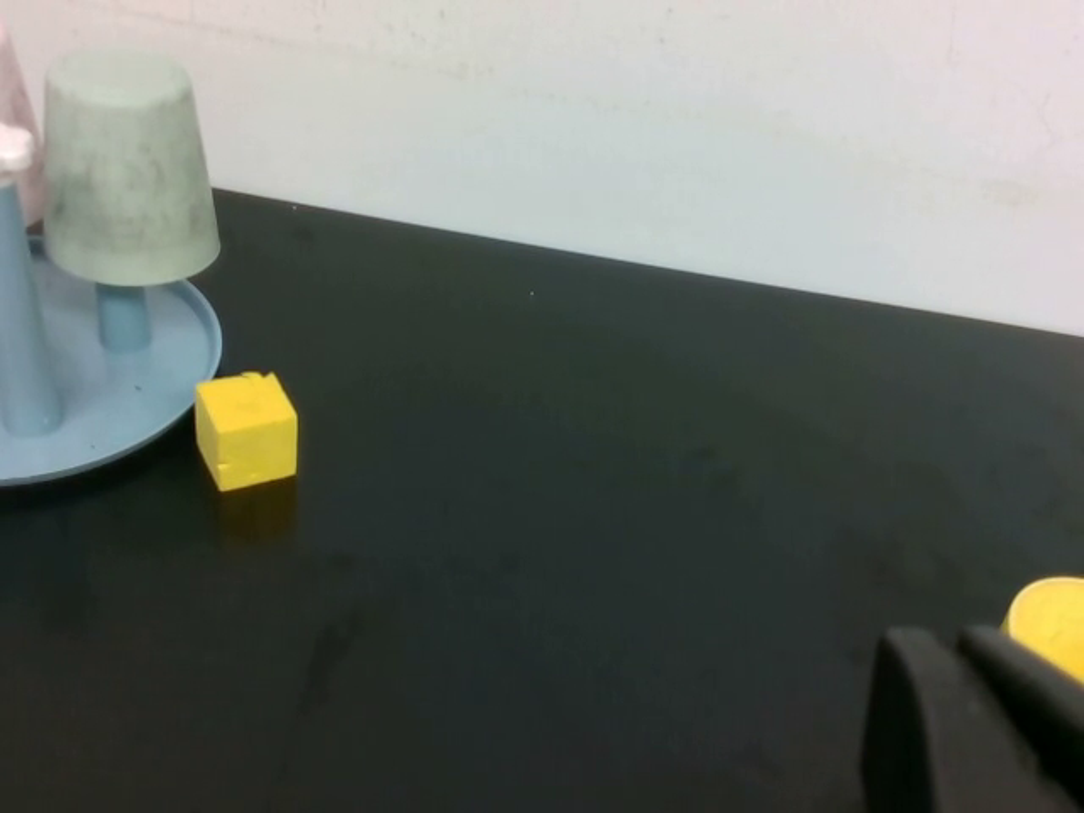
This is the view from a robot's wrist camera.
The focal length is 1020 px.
Operator: Tell me the distance from the viewpoint to the mint tumbler at pixel column 127, row 166. Give it in cm.
Robot: 35.0 cm
Operator: How long does the mint tumbler at pixel column 127, row 166 measure from end to end, in cm?
Robot: 8.3 cm
Operator: Confirm or deny: the yellow cube at pixel column 246, row 432 is wider than 2 cm. (Y/N)
Robot: Y
